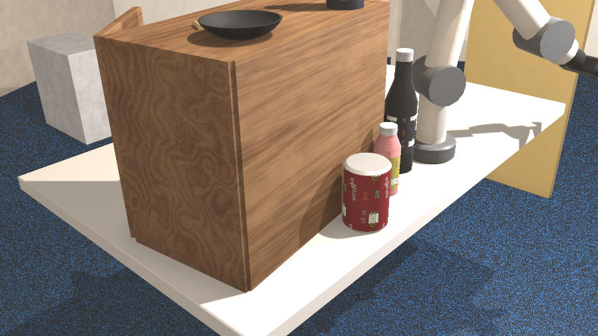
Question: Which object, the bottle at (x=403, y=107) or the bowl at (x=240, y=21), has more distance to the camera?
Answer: the bottle

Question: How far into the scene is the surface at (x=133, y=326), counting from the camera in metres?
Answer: ~1.607 meters

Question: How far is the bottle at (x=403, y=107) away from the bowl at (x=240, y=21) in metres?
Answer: ~0.373 meters

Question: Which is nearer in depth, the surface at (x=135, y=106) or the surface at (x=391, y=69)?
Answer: the surface at (x=135, y=106)

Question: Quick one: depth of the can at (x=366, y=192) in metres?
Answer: ~0.835 meters

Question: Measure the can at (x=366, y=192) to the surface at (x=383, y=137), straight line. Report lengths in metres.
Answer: ~0.138 meters

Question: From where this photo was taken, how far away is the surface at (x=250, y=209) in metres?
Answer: ~0.702 meters

